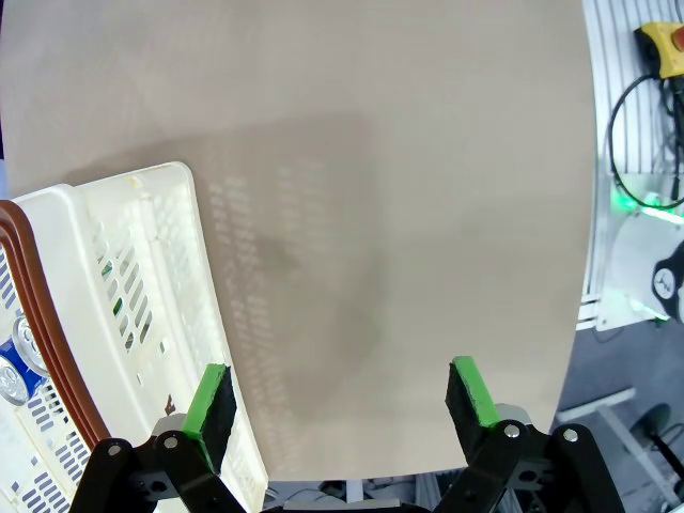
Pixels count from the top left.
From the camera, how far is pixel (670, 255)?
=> Maybe 35.1 cm.
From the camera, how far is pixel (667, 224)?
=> Maybe 37.4 cm.
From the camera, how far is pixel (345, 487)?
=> Maybe 148.2 cm.
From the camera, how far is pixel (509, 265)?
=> Maybe 33.4 cm.
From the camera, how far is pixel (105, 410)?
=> Maybe 15.2 cm.
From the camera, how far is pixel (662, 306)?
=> Maybe 37.0 cm.
